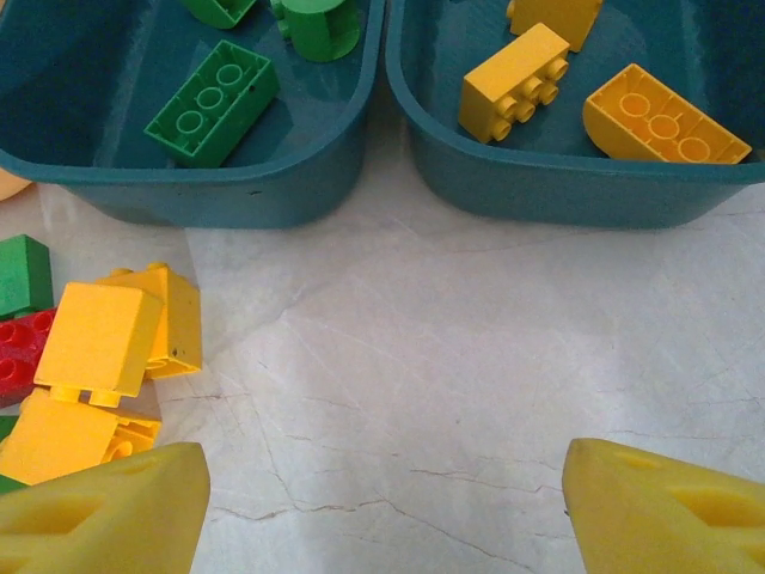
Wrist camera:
**How far do I need to slide sideways to line up with the green brick seen at column 25, row 257?**
left 166 mm

**How far must I translate sideways so my jaws align with the yellow brick seen at column 503, row 90?**
right 53 mm

**Along the tool's pointing axis, how far past the tip is the yellow brick seen at column 503, row 90?**
154 mm

**Determine the vertical component, in the gripper camera image, of the yellow brick seen at column 503, row 90's offset from the gripper's pointing line.**
up 60 mm

**How far ahead of the fingertips, along the gripper's axis, is the green brick seen at column 25, row 257?**
132 mm

